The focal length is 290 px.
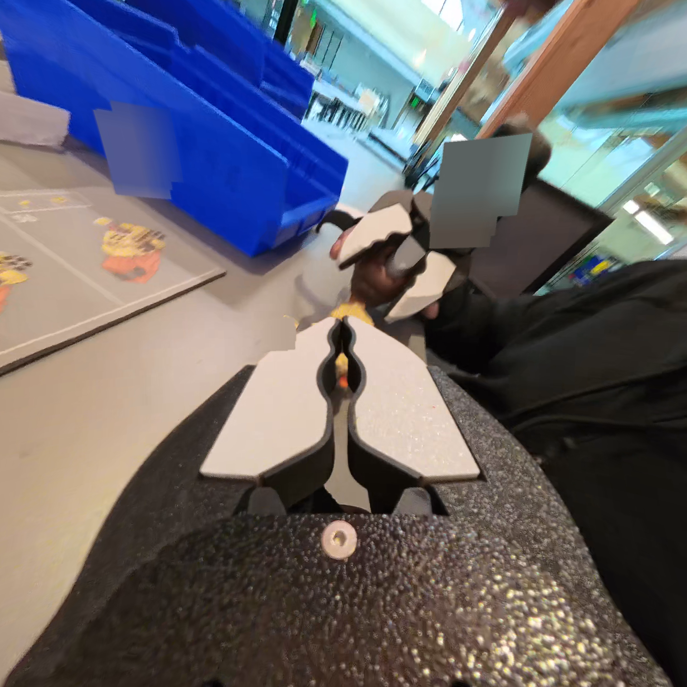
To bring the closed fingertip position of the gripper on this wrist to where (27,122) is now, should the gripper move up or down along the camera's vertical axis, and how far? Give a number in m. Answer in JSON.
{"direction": "up", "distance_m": 0.169}

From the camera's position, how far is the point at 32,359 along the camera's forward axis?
144 millimetres

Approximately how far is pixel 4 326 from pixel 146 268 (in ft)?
0.29

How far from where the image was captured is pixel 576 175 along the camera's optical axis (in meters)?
3.30

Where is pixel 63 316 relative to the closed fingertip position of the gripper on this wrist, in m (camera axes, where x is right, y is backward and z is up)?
(-0.157, -0.019, 0.004)

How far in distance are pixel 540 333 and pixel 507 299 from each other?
3.76 inches

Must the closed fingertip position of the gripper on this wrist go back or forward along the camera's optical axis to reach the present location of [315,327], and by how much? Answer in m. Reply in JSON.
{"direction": "back", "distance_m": 0.028}

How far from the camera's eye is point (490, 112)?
4655 millimetres

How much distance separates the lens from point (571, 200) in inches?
27.46

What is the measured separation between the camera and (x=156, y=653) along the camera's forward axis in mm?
38

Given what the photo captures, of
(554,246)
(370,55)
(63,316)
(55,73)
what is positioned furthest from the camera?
(370,55)

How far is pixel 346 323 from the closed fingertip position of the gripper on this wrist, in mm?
25

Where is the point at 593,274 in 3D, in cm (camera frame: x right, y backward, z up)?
(340.0, -392.6, 94.3)

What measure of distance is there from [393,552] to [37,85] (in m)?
0.45

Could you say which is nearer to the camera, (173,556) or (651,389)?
(173,556)

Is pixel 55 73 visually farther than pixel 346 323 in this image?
Yes

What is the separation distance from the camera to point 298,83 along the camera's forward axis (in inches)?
25.95

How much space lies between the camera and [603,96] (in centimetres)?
322.4

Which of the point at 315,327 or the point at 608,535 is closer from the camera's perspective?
the point at 315,327

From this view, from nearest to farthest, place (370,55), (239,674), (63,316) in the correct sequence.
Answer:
(239,674) → (63,316) → (370,55)

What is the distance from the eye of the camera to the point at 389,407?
0.08m

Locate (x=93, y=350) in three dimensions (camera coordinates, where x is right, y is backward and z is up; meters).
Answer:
(-0.140, -0.162, -0.004)

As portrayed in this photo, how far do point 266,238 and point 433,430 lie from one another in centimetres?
26.4

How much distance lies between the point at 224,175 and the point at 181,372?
0.19 metres

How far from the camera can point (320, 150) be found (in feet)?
1.32

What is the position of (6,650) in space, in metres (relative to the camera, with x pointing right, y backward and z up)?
(-0.104, -0.089, -0.095)
